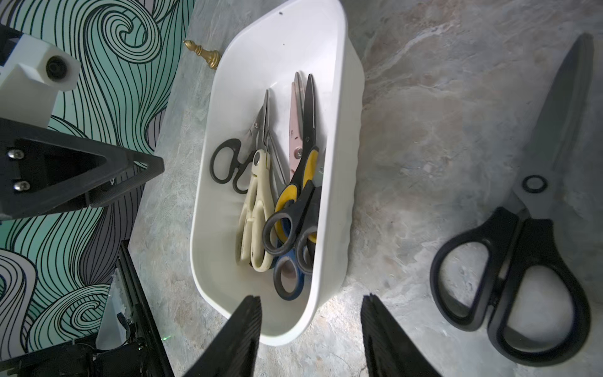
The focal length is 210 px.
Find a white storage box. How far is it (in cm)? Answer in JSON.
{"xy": [298, 38], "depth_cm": 20.4}
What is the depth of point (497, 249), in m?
0.12
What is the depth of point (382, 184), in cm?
17.4
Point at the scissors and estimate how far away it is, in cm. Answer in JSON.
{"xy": [258, 204], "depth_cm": 22.1}
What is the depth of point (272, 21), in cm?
18.9
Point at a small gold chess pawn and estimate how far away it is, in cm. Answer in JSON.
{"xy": [212, 57], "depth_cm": 35.4}
